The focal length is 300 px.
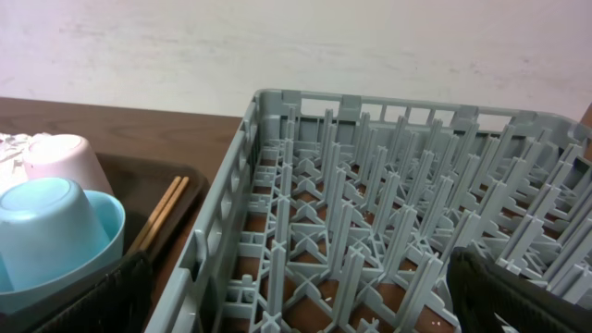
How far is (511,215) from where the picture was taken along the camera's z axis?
38.7cm

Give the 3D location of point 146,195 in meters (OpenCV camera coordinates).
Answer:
(-0.186, 0.039, 0.379)

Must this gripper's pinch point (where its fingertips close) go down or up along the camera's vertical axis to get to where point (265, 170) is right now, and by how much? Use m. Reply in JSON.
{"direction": "up", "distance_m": 0.027}

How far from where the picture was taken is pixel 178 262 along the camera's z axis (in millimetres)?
176

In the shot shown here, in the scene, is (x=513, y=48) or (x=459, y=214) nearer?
(x=459, y=214)

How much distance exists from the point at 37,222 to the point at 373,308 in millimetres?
273

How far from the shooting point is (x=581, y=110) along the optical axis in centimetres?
55.6

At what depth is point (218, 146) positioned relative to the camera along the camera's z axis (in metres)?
0.51

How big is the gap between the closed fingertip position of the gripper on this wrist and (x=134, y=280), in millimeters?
47

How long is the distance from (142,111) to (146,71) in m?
0.08

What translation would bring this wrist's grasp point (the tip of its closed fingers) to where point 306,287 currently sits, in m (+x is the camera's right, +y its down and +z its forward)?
(0.012, 0.074, 0.172)

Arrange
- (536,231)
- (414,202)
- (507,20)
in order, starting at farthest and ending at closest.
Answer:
1. (507,20)
2. (414,202)
3. (536,231)

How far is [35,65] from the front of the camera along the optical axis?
0.58m

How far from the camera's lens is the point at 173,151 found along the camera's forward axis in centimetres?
48.4

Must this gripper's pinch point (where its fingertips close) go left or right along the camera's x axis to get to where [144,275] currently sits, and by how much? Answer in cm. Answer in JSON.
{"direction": "left", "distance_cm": 4.8}

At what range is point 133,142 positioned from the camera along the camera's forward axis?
1.623 feet

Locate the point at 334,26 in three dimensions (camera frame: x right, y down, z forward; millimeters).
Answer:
(70, -238, 513)

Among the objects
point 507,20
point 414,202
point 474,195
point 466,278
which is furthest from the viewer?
point 507,20

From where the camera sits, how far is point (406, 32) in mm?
510

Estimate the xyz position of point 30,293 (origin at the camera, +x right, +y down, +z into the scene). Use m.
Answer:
(-0.182, 0.089, 0.206)

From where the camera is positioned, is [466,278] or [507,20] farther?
[507,20]

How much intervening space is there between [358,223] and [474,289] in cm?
26.6

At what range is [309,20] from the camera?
510mm

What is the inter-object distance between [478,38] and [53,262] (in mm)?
641

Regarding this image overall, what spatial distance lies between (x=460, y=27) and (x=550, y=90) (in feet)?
0.71

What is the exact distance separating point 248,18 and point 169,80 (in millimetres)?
197

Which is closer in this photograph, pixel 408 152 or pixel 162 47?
pixel 408 152
